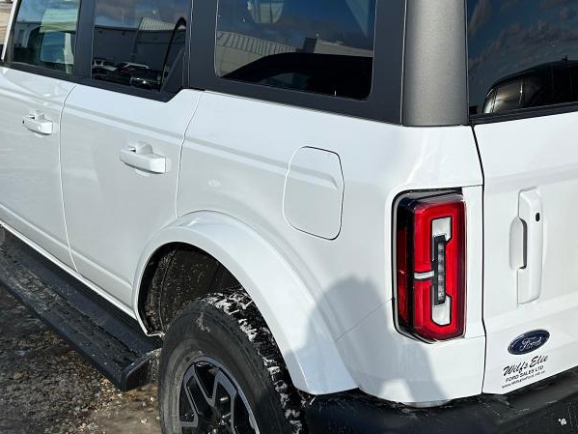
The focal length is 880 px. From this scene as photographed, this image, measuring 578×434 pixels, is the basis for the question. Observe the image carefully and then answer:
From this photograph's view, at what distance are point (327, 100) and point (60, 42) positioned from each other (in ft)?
6.32

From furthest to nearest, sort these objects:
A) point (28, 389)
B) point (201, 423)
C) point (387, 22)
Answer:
point (28, 389)
point (201, 423)
point (387, 22)

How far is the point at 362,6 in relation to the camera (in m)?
2.27

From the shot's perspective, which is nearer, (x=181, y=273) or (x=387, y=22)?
(x=387, y=22)

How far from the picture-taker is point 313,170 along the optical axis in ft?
7.49

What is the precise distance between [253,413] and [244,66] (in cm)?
101

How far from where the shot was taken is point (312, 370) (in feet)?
7.62

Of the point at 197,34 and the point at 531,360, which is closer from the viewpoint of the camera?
the point at 531,360

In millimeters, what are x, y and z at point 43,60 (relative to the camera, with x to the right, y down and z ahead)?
(-1076, -699, 4053)

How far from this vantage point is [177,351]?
2.84 m

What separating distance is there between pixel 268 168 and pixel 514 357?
83cm

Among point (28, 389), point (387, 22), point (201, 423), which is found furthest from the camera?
point (28, 389)

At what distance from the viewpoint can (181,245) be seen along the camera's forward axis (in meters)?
2.96

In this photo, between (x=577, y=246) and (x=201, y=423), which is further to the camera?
(x=201, y=423)

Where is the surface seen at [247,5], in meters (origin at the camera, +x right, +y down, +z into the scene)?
(-0.13, -0.65, 2.72)

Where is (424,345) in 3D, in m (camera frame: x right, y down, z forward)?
(0.33, 0.31, 2.15)

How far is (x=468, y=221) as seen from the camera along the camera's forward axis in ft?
6.85

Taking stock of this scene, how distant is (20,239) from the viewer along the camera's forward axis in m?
4.67

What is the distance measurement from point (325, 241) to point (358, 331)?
0.78 feet

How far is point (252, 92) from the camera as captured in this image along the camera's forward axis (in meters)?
2.65

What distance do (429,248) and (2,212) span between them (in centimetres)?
318

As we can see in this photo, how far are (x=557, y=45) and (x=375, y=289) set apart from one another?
2.69ft

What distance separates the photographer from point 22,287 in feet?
13.8
